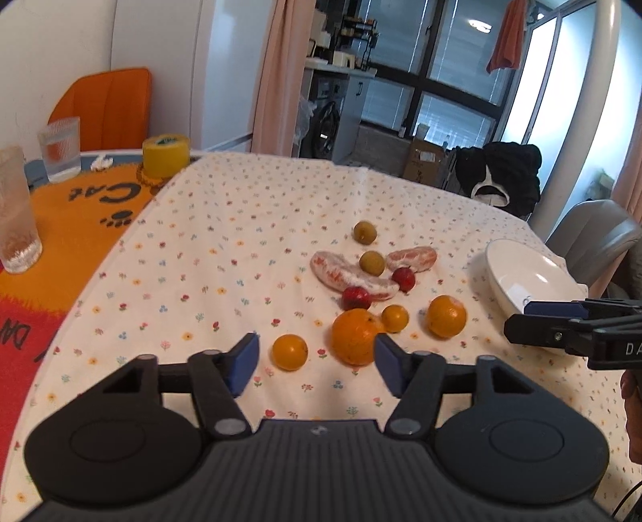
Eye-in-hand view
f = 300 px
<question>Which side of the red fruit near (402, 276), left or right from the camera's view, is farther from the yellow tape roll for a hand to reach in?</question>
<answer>Right.</answer>
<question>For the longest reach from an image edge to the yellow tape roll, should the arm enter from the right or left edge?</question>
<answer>Right.</answer>
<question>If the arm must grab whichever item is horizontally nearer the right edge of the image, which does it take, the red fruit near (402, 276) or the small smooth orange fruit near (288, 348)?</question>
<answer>The red fruit.</answer>
